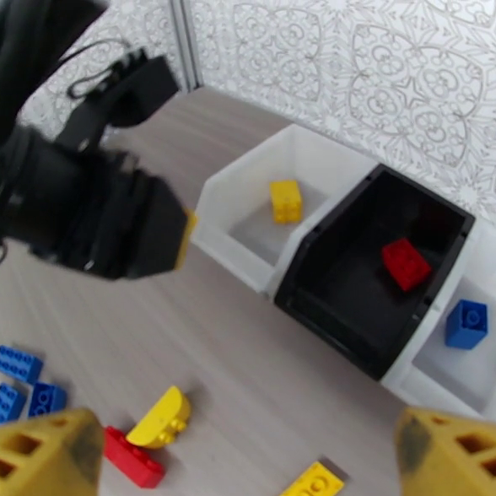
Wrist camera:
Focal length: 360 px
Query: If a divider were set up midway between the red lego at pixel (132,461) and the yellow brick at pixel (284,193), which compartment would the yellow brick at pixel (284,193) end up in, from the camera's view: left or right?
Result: right
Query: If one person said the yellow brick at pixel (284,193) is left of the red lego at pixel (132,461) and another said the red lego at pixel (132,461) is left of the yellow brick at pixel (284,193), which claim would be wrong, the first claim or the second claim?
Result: the first claim
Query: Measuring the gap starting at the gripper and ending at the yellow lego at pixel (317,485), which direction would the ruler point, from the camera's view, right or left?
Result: right
